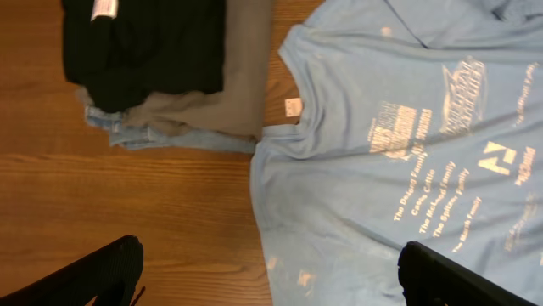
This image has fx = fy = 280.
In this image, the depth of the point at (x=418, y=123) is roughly 396 millimetres.
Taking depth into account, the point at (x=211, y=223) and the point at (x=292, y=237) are 127 millimetres apart.
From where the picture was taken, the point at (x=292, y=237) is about 420 millimetres away.
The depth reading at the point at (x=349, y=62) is 403 millimetres.
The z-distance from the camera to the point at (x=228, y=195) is 427 millimetres.
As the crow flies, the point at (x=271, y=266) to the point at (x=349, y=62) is 329 millimetres.
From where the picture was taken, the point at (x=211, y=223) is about 432 millimetres away.
